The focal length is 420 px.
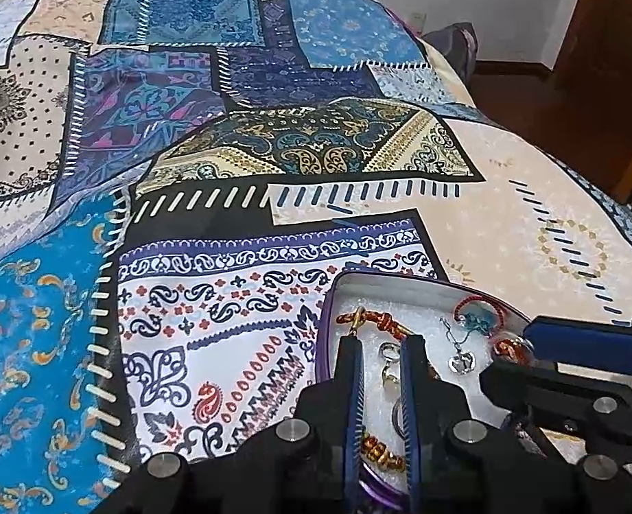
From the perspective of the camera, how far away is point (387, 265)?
0.22m

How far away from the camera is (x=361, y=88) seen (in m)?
0.53

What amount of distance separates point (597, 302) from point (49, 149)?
1.740 feet

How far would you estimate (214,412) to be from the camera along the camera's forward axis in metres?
0.16

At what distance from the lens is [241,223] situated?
220mm

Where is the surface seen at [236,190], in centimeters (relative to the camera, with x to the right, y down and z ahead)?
(-4.4, -3.6, 22.8)

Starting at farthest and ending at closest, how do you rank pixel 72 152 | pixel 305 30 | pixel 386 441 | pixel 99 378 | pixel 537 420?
pixel 305 30
pixel 72 152
pixel 99 378
pixel 386 441
pixel 537 420

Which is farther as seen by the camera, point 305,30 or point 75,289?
point 305,30

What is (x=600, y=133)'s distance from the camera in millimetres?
1542

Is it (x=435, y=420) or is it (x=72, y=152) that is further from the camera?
(x=72, y=152)

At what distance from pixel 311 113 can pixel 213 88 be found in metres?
0.25

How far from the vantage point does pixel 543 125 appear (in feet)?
5.13

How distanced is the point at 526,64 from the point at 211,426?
2.25m

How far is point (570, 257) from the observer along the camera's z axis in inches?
9.42

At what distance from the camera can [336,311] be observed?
0.531 ft

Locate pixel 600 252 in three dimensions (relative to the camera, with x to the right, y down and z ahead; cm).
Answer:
(19.4, -0.2, 24.2)

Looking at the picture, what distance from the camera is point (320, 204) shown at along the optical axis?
0.24 meters

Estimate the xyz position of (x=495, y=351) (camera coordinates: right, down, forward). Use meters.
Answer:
(0.075, 0.041, 0.165)

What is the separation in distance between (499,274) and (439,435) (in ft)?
0.56

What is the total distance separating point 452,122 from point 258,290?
0.23 m

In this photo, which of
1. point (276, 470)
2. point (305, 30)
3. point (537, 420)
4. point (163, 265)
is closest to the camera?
point (276, 470)

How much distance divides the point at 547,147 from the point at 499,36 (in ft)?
2.07

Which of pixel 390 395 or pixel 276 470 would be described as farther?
pixel 390 395
